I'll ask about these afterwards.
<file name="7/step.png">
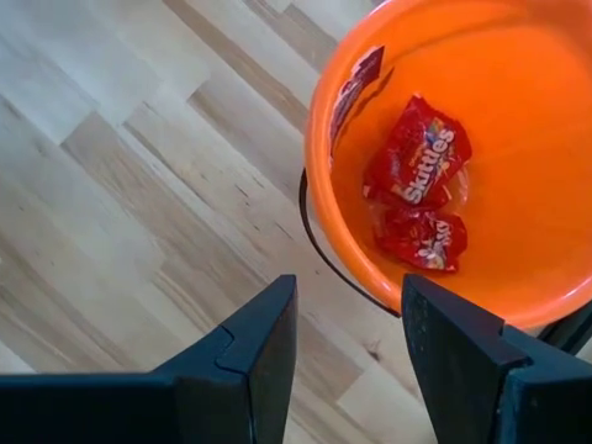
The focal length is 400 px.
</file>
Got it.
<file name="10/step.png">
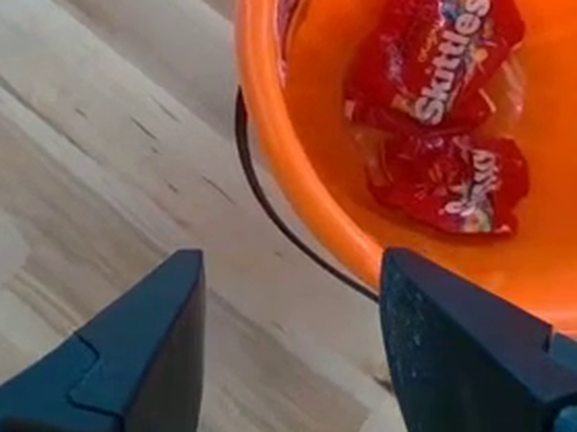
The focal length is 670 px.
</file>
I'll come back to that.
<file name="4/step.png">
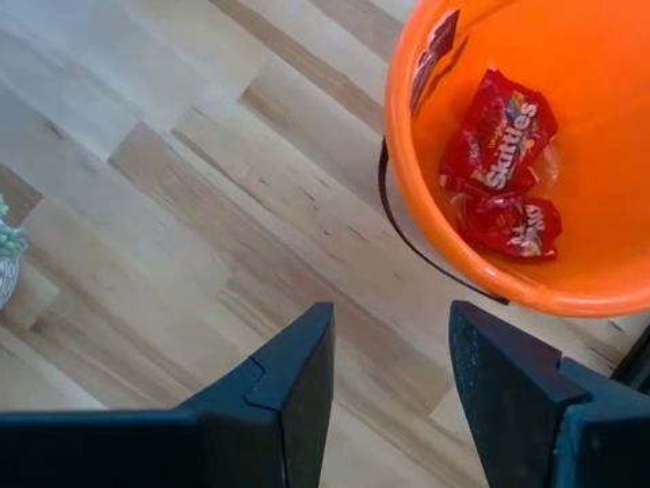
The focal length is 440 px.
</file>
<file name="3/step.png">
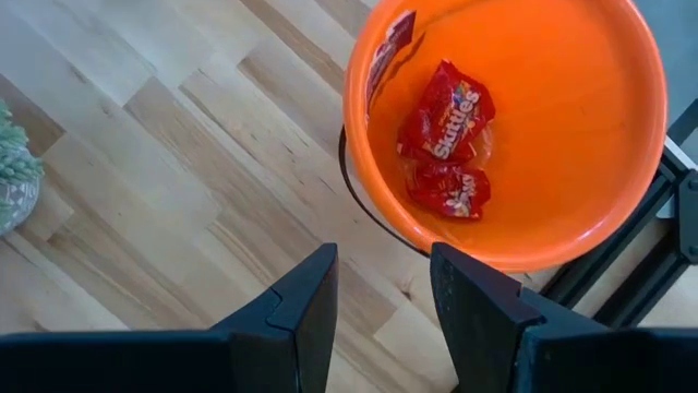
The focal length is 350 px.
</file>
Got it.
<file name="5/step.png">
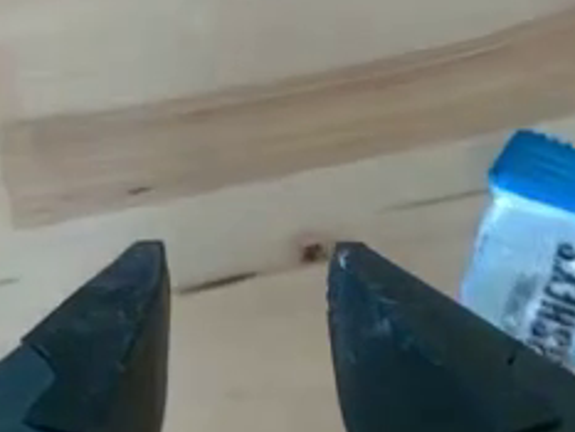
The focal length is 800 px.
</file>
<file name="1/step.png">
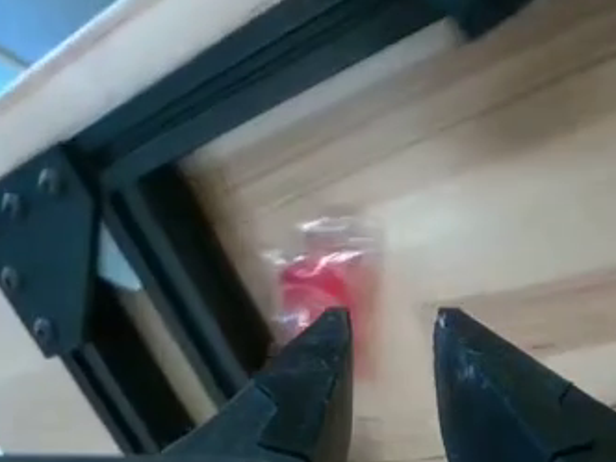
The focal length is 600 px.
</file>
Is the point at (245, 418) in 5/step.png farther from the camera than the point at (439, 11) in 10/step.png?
no

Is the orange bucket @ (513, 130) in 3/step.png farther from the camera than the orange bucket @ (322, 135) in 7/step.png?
yes

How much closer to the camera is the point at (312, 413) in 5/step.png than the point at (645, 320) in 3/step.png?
0.147 m

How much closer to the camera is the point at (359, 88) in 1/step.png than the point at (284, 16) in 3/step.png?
0.145 m

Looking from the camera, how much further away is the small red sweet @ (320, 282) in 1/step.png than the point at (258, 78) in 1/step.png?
0.036 m

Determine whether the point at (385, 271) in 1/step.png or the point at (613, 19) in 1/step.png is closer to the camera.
the point at (613, 19) in 1/step.png

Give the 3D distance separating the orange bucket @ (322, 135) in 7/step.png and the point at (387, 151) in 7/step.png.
0.130 m

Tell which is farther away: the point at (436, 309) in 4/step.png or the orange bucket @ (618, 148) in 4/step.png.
the point at (436, 309) in 4/step.png

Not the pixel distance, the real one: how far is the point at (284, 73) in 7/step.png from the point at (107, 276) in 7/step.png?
0.206 m

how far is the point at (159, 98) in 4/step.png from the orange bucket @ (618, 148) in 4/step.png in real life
0.301 m

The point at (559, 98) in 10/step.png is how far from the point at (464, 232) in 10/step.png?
0.084 m

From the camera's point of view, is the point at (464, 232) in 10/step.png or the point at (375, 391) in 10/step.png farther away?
the point at (375, 391) in 10/step.png

